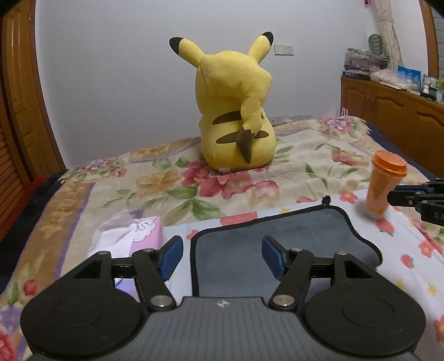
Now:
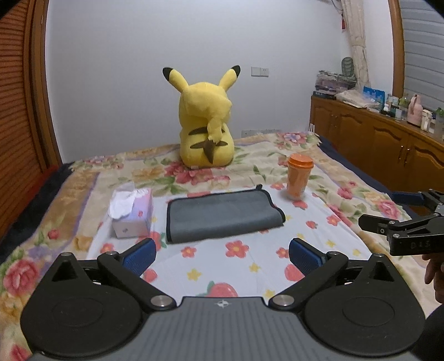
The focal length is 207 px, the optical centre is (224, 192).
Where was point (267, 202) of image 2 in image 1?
[348, 231]
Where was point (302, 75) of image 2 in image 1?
[329, 53]
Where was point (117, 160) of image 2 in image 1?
[119, 164]
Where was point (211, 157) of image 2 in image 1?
[249, 154]
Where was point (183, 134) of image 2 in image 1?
[204, 123]
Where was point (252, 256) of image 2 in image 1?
hidden
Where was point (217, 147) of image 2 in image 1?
[255, 140]
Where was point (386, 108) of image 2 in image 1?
[426, 90]
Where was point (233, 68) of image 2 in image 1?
[264, 35]
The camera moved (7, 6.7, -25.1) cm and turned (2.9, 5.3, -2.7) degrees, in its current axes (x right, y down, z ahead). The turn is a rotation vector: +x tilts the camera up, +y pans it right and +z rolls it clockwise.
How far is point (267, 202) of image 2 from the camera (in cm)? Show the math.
In image 1: (348, 231)
Lens distortion: too large to triangulate
Depth by eye ≈ 59.4 cm
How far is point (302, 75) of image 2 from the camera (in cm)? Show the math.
In image 1: (329, 53)
Lens distortion: too large to triangulate
Depth by eye ≈ 171.2 cm
